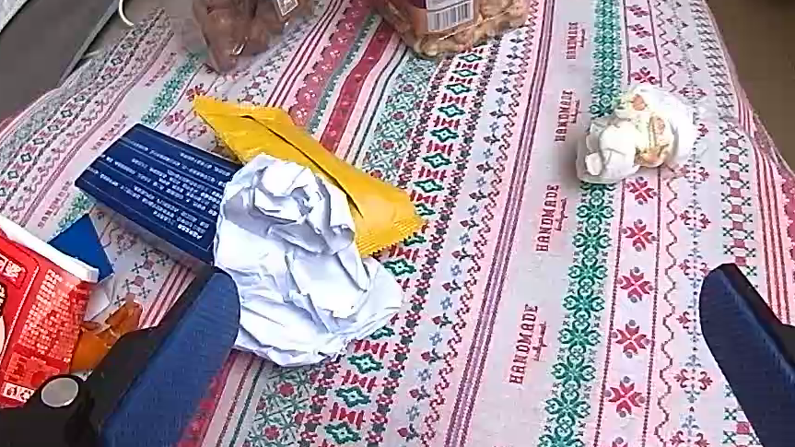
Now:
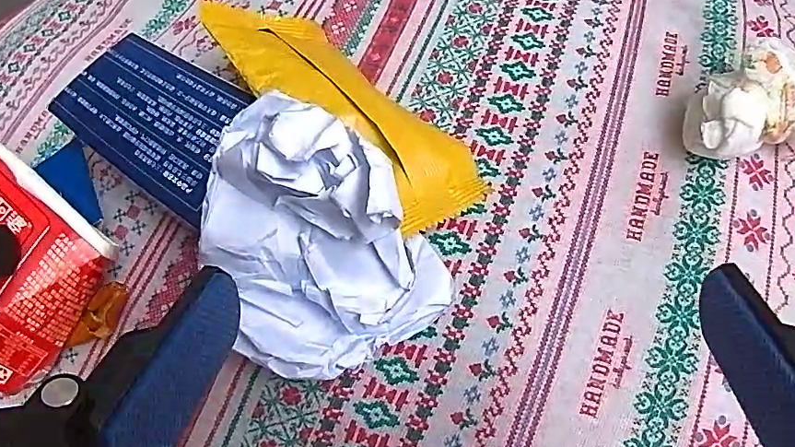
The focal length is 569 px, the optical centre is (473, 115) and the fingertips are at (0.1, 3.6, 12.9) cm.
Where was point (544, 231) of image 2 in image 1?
[471, 252]
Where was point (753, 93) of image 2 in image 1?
[623, 128]
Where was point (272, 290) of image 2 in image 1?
[267, 299]
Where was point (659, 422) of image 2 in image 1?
[573, 384]
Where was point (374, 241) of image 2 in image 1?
[338, 252]
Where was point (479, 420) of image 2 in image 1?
[431, 393]
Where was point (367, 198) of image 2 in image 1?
[330, 215]
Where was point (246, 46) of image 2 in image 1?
[231, 129]
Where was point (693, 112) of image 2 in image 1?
[582, 150]
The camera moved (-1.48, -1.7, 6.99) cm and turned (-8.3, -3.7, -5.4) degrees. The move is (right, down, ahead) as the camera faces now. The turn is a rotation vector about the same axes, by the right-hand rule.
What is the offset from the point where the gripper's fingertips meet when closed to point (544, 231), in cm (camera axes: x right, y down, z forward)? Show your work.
Match in image 1: (471, 252)
Lens distortion: small
With the camera's turn undone = (471, 252) rotated by (8.3, 3.7, 5.4) degrees = (499, 168)
Parallax in y = 168 - 231 = -63 px
Pixels from centre = 168 - 115 = 53 px
Depth = (focal length × move down - pixels from centre × move ahead) / parallax = (569 × (-1.7) - 53 × 6.99) / (-63) = (-967.3 - 370.47) / (-63) = -1337.77 / (-63) = 21.2 cm
Right of the camera ≈ 2.7 cm
Down from the camera ≈ 4.5 cm
Offset = (right, down, depth) - fingertips = (2.7, 4.5, 21.2) - (0.1, 3.6, 12.9) = (2.6, 0.9, 8.3) cm
Between the fingers? no
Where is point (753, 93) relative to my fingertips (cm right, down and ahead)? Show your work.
Match in image 1: (623, 128)
Lens distortion: too large to triangulate
Depth ≈ 20.4 cm
Right of the camera ≈ 11.0 cm
Down from the camera ≈ -0.9 cm
Offset = (right, down, depth) - fingertips = (11.0, -0.9, 20.4) - (0.1, 3.6, 12.9) = (10.9, -4.5, 7.5) cm
Between the fingers? no
